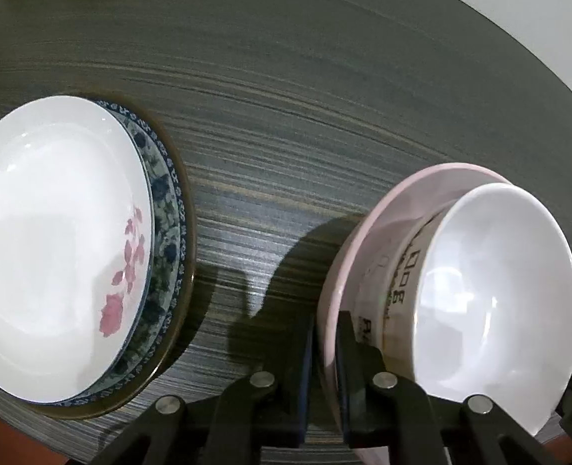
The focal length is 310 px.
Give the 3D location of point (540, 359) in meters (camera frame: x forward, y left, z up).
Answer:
(0.108, -0.129, -0.067)

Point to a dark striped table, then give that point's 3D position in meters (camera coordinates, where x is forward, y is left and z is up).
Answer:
(330, 67), at (0.202, -0.030, 0.122)

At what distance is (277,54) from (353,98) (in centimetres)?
6.5

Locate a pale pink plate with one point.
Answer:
(380, 212)

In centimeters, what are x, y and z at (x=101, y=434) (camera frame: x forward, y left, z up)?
(13.3, 11.9, -12.1)

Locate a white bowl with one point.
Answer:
(495, 292)

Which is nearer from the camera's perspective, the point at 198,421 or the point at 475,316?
the point at 198,421

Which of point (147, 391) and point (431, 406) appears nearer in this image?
point (431, 406)

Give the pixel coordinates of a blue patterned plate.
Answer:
(165, 212)

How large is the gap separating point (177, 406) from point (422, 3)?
0.389m

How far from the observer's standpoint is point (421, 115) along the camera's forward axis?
21.2 cm

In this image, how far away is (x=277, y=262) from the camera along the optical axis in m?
0.172

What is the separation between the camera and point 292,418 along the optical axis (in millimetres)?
66

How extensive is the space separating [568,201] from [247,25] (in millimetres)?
388

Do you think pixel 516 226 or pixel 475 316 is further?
pixel 475 316

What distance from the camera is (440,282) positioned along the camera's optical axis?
0.451 ft

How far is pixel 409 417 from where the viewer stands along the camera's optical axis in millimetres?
57

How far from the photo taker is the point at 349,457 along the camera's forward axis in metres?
0.160

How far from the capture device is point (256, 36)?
0.195m

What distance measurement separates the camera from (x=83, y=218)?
144mm

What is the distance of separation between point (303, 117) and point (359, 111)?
42 millimetres
